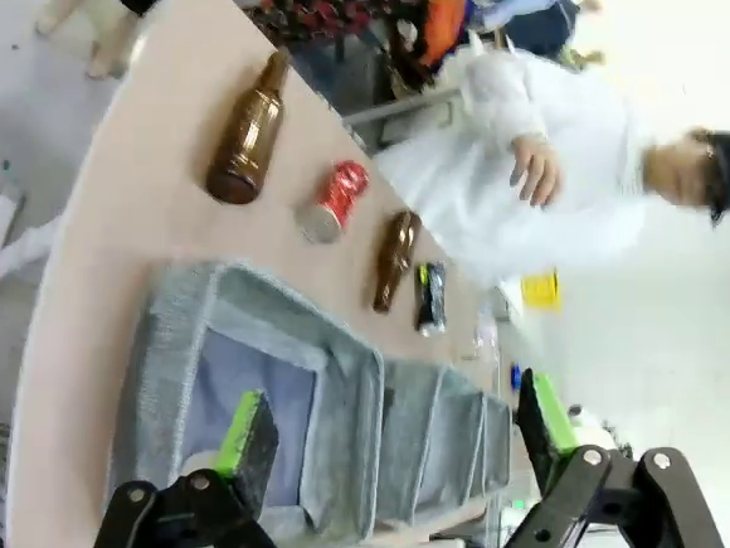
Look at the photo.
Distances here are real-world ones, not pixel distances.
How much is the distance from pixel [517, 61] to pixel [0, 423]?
Somewhere around 54.2 inches.
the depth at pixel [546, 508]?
About 3.0 inches.
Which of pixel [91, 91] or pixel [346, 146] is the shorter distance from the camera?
Pixel [346, 146] is closer.
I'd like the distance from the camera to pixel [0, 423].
The camera is 29.7 inches from pixel [0, 423].
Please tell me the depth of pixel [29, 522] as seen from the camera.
I'd say 8.2 inches.
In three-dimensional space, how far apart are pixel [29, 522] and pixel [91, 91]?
approx 48.6 inches
